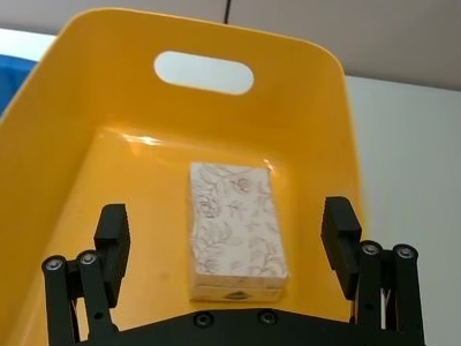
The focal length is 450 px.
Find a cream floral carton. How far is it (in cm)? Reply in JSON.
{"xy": [236, 265], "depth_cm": 30.7}
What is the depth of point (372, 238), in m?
0.39
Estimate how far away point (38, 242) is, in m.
0.32
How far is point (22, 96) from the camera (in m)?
0.27
